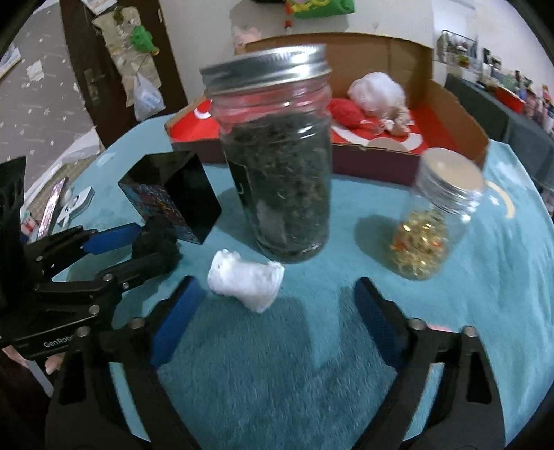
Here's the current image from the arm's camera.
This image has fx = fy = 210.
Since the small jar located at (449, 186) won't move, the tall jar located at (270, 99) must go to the right in the image to meet it.
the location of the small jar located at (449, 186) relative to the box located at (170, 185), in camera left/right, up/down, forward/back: 0.146 m right, 0.008 m down and 0.056 m back
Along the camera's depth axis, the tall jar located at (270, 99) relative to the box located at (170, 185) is closer.
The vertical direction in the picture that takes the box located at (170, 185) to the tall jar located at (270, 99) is up.
